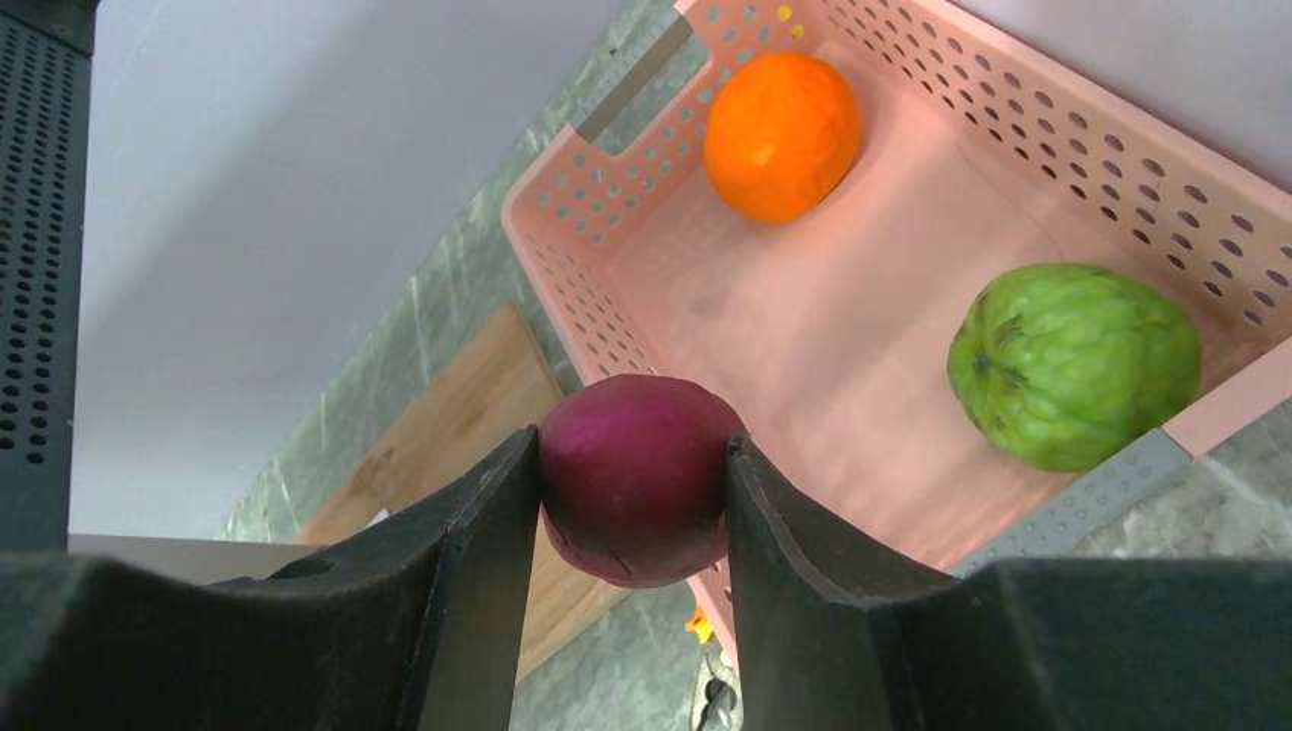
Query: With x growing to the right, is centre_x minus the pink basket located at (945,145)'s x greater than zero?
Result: no
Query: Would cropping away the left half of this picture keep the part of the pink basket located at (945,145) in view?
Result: yes
